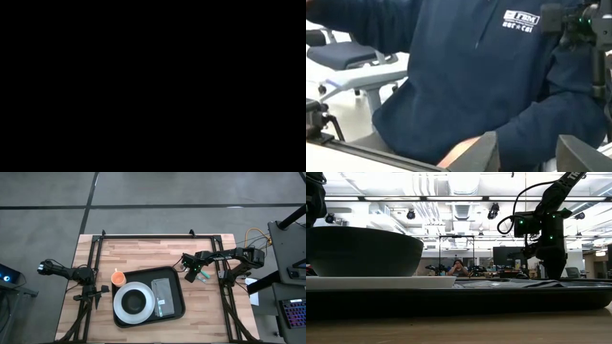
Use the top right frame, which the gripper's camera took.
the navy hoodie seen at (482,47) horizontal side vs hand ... Left.
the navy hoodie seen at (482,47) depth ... 525 mm.
